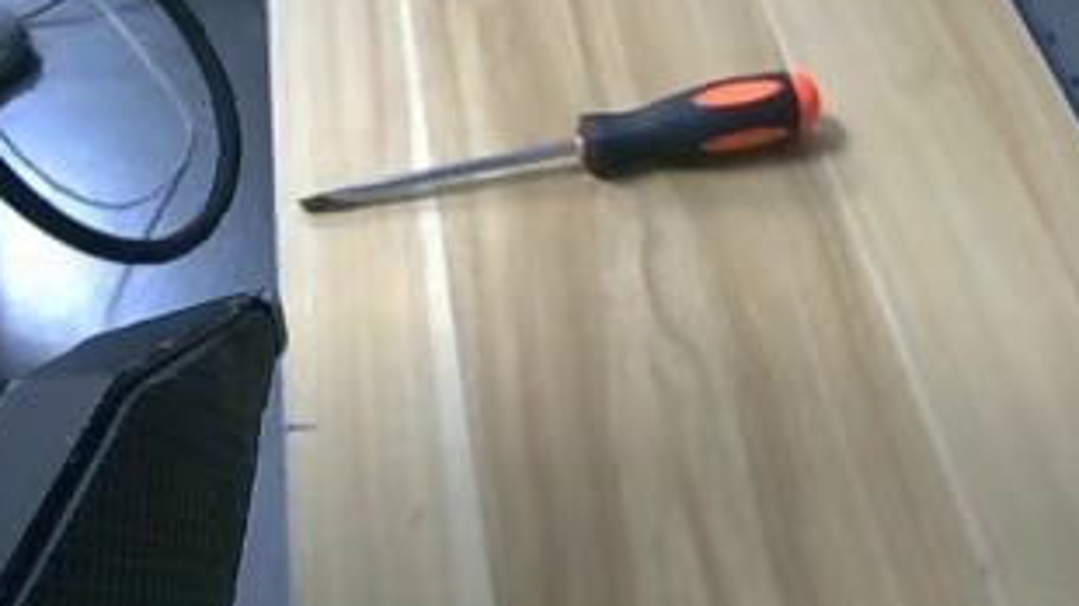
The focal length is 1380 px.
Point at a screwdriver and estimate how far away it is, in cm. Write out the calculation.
Pixel: (764, 109)
Opposite edges: (301, 204), (820, 100)
Size in pixels = √((820 - 301)² + (204 - 100)²) = 529 px
Actual size ≈ 18.0 cm
Distance = focal length · actual size / size in pixels = 1380 · 18.0 / 529 = 47.0 cm
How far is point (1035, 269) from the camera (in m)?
0.454
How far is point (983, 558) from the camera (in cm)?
38.5
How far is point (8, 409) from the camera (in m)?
0.080
